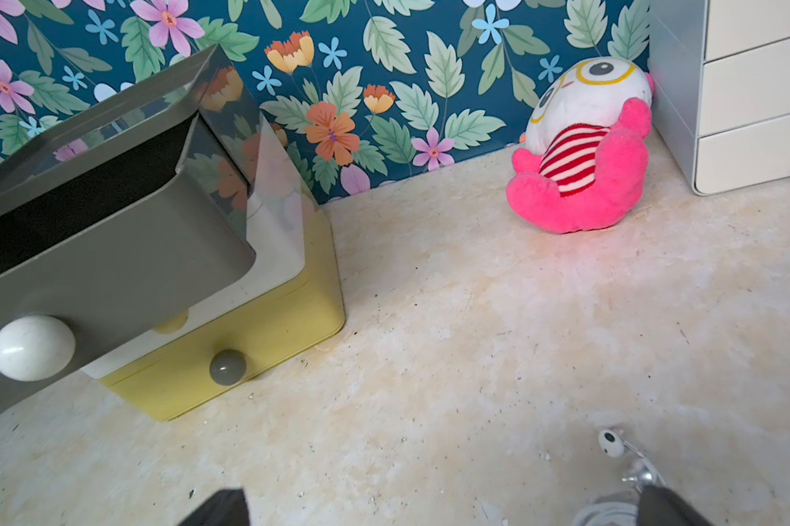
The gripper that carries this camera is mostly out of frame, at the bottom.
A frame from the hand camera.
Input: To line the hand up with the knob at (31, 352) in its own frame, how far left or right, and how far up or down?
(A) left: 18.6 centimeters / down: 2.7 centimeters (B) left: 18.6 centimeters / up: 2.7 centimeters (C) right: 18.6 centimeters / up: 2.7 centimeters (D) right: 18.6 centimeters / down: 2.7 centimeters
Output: (A) left: 18.6 centimeters / down: 2.7 centimeters
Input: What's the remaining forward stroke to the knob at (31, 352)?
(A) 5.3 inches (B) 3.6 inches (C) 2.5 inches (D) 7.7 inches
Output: (B) 3.6 inches
